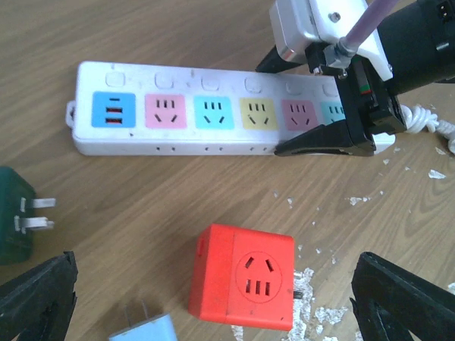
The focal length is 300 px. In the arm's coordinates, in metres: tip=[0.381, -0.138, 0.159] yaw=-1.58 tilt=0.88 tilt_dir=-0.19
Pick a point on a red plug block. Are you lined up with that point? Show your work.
Red plug block: pixel (243, 266)
Where the gripper would land, going straight down: (173, 287)
Error right in the picture ≈ 0.039 m
Error up in the picture ≈ 0.011 m
Picture right, in the arm's axes = (cos(yaw), sin(yaw)) = (cos(-1.58), sin(-1.58)) = (-0.009, -1.000)
Picture up, in the arm's axes = (-sin(yaw), cos(yaw)) = (1.000, -0.009)
Move = error right × picture right + error up × picture up = 0.039 × (-0.009, -1.000) + 0.011 × (1.000, -0.009) = (0.011, -0.039) m
Goal = tip + move = (0.381, -0.138) + (0.011, -0.039) = (0.392, -0.177) m
Length of the move = √(0.011² + (-0.039)²) = 0.041 m
Lined up (within 0.02 m)? 0.041 ≥ 0.02, so no
